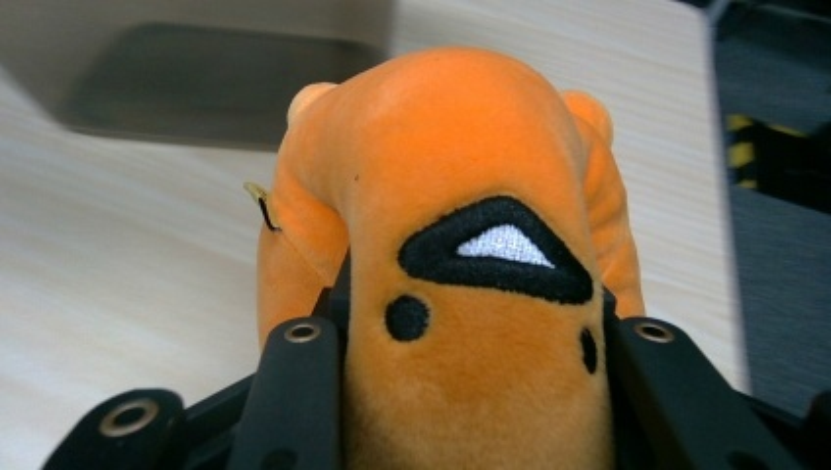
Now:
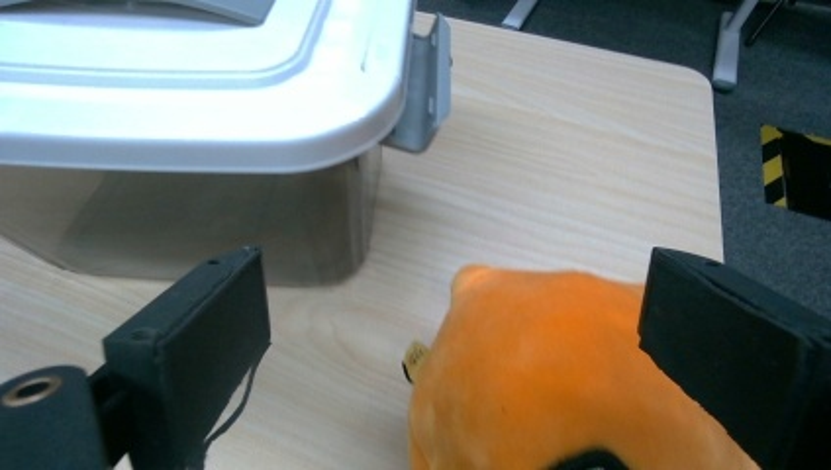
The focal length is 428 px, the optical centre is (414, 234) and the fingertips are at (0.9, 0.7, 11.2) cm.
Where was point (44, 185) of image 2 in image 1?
out of view
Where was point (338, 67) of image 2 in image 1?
out of view
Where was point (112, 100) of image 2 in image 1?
out of view
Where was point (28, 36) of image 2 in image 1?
out of view
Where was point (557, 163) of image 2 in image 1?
[559, 69]
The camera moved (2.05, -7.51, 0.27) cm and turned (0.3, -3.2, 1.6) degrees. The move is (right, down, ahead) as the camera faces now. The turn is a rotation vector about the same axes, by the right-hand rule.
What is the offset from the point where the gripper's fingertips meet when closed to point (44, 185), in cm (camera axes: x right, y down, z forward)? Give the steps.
In image 1: out of view, so can't triangulate
Estimated depth: about 17.3 cm
Right of the camera: about -15.2 cm
Down from the camera: about -2.0 cm
Offset = (right, down, depth) - fingertips = (-15.2, -2.0, 17.3) - (0.9, 0.7, 11.2) = (-16.1, -2.7, 6.1) cm
Would the fingertips close on that exact spot? no
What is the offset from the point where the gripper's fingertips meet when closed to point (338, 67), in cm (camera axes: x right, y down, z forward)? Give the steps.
In image 1: out of view, so can't triangulate
Estimated depth: about 15.7 cm
Right of the camera = (x - centre x) * depth / focal length = (338 - 414) * 15.7 / 428 = -2.8 cm
Down from the camera = (y - centre y) * depth / focal length = (67 - 234) * 15.7 / 428 = -6.1 cm
Offset = (right, down, depth) - fingertips = (-2.8, -6.1, 15.7) - (0.9, 0.7, 11.2) = (-3.7, -6.8, 4.5) cm
Would the fingertips close on that exact spot? no
